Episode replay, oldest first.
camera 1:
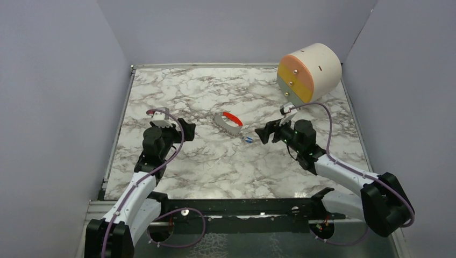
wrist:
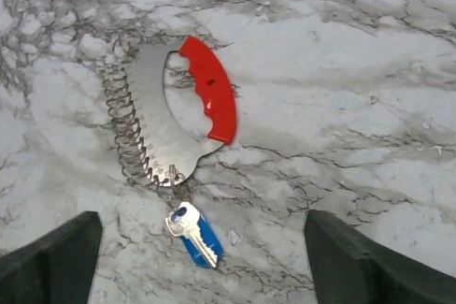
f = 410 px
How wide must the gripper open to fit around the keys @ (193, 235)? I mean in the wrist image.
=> 0.022 m
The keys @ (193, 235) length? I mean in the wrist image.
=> 0.048 m
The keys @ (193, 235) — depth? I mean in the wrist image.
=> 0.282 m
